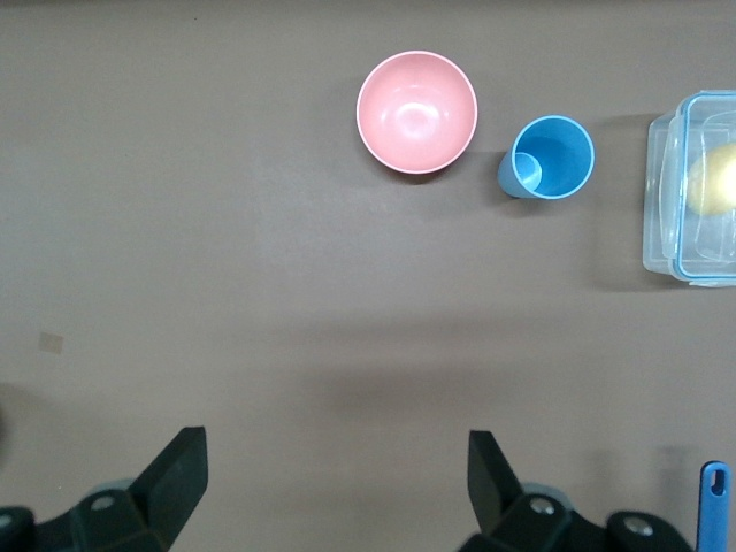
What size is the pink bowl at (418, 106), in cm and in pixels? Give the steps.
Real size ≈ 13.4 cm
Opposite edges: (416, 51), (416, 173)
Size in pixels = 173 - 51 = 122 px
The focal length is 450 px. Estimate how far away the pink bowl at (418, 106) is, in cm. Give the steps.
Distance from the camera = focal length × real size / size in pixels = 450 × 13.4 / 122 = 49.4 cm
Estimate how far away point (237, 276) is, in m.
0.559
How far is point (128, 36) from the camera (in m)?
0.542
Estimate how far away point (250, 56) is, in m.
0.542
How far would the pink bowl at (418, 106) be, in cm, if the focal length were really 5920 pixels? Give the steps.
Distance from the camera = focal length × real size / size in pixels = 5920 × 13.4 / 122 = 650.2 cm
